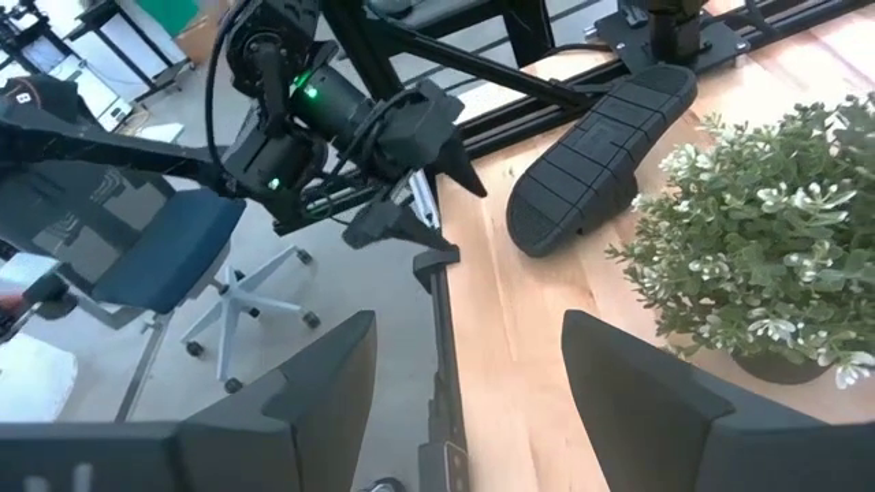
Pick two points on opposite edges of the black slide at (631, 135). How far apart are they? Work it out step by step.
Real span: about 25.4 cm
Opposite edges: (517, 245), (694, 76)
Span in pixels = sqrt((694 - 517)^2 + (245 - 76)^2) = 245 px
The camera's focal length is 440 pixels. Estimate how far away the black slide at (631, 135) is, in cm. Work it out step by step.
Depth = focal length * real span / span in pixels = 440 * 25.4 / 245 = 45.6 cm
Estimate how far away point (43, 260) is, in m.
1.307
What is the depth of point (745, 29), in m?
0.557
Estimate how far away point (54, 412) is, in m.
2.203
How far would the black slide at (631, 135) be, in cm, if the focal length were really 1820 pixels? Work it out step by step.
Depth = focal length * real span / span in pixels = 1820 * 25.4 / 245 = 188.7 cm
